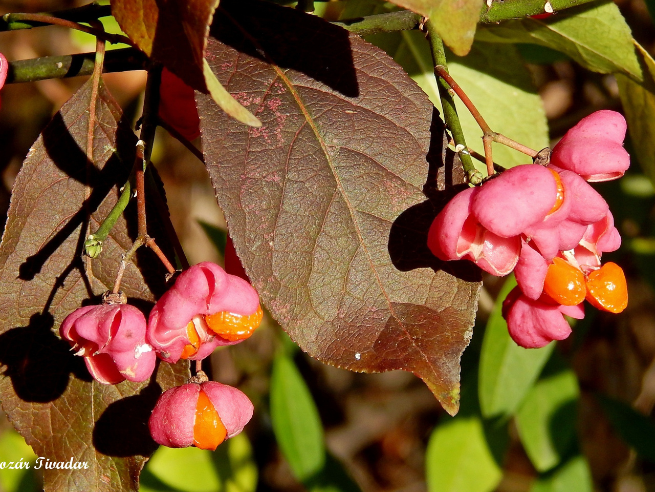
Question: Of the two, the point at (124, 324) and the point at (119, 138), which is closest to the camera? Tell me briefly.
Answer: That would be the point at (124, 324).

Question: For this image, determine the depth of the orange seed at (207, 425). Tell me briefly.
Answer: Maybe 13.5 centimetres.

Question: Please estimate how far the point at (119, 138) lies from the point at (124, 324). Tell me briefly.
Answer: About 3.2 centimetres apart.

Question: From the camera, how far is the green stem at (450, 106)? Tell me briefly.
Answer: 13.5 centimetres from the camera.

